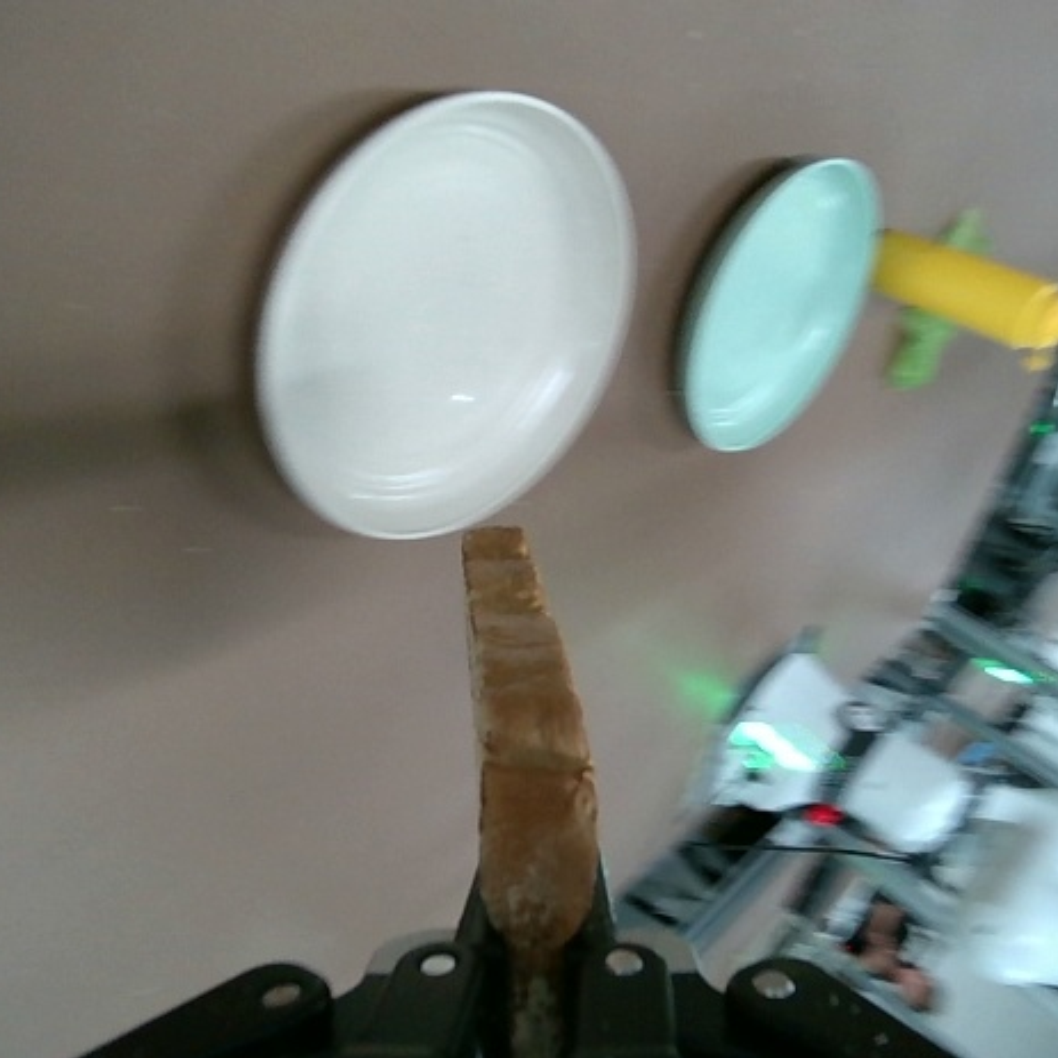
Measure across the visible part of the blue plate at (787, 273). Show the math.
Actual size ≈ 20.0 cm
Edges: (706, 442), (847, 160)
Apparent size = √((847 - 706)² + (442 - 160)²) = 315 px
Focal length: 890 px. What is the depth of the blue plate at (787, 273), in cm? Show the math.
Distance = focal length · actual size / apparent size = 890 · 20.0 / 315 = 56.5 cm
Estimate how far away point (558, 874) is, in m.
0.13
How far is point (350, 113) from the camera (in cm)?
32.4
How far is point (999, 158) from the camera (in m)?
0.81
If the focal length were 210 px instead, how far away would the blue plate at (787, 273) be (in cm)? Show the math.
Distance = focal length · actual size / apparent size = 210 · 20.0 / 315 = 13.3 cm
